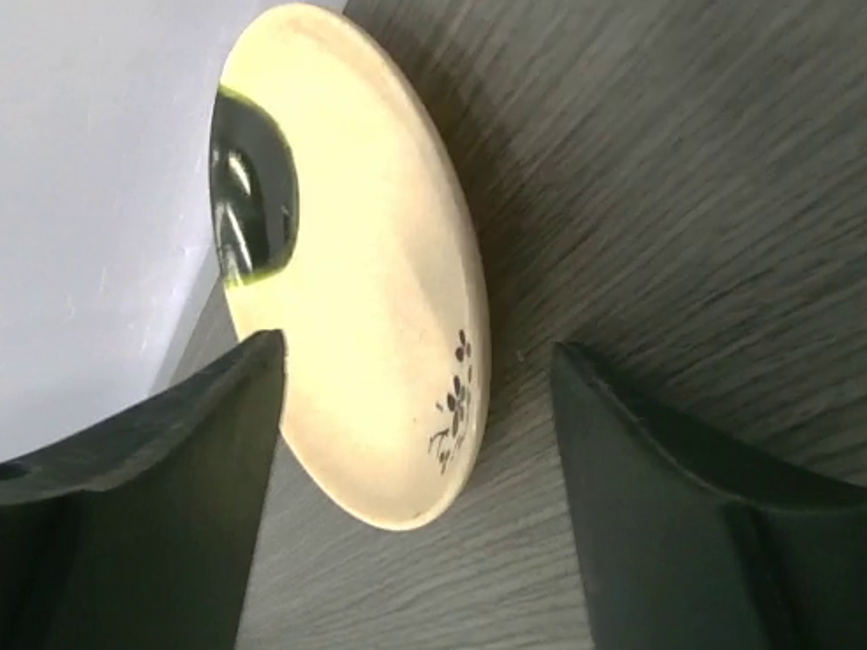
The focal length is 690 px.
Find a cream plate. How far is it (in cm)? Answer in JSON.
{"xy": [365, 273], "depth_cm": 19.2}
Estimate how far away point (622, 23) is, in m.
0.122
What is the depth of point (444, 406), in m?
0.174
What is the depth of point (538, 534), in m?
0.167
